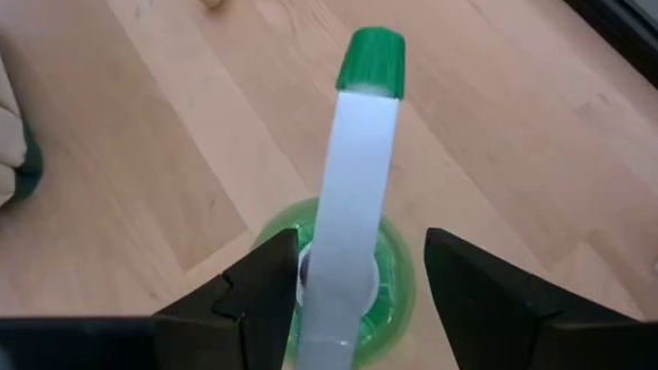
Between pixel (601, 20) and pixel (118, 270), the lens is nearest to pixel (118, 270).
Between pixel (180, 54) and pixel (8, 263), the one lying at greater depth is pixel (180, 54).
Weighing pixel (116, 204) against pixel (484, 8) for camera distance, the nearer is pixel (116, 204).
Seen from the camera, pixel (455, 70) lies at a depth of two hundred sixty-seven millimetres.
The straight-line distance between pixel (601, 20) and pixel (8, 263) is four hundred forty-seven millimetres.
